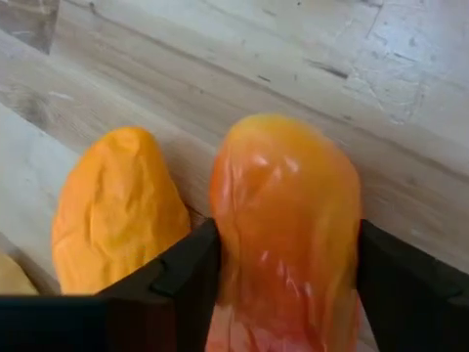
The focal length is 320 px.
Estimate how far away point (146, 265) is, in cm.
7.0
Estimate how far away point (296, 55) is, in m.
0.128
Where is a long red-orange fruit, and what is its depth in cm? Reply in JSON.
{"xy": [284, 192], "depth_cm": 8.6}
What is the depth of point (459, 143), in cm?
11.0
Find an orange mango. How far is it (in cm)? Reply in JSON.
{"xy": [121, 220], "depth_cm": 12.1}
